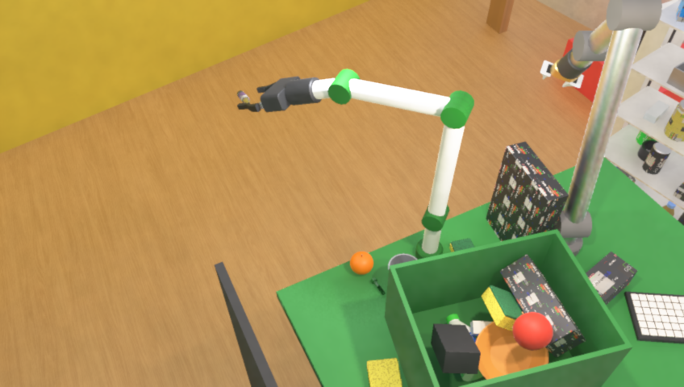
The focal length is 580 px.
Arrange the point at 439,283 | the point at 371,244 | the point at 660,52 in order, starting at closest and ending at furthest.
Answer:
the point at 439,283
the point at 660,52
the point at 371,244

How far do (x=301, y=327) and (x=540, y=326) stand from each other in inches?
21.96

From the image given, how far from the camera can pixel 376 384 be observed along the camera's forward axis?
126.9 centimetres

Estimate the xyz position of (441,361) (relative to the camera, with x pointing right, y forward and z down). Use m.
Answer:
(0.205, 1.189, 0.347)

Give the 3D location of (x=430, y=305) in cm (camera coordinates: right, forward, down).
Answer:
(21.6, 140.9, 27.5)

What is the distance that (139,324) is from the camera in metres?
2.33

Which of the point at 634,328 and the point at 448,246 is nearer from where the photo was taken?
the point at 634,328

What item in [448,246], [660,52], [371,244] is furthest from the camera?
[371,244]

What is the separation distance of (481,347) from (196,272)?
154.2cm

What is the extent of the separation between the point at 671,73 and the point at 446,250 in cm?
112.3

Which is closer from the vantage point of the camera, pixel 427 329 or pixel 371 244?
pixel 427 329

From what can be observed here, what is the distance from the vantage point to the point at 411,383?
49.30 inches

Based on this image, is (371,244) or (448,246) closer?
(448,246)

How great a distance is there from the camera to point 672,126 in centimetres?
209.8

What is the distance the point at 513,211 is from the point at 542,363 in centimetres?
38.7

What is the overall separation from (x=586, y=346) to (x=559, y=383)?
145mm

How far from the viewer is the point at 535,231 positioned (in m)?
1.37

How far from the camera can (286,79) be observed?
1359 mm

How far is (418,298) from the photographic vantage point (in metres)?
1.37

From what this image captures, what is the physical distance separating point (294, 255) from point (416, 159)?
33.09 inches

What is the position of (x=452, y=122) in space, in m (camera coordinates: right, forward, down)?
(0.221, 1.148, -0.141)

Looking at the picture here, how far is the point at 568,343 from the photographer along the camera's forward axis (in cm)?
119.5

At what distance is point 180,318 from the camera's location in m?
2.35
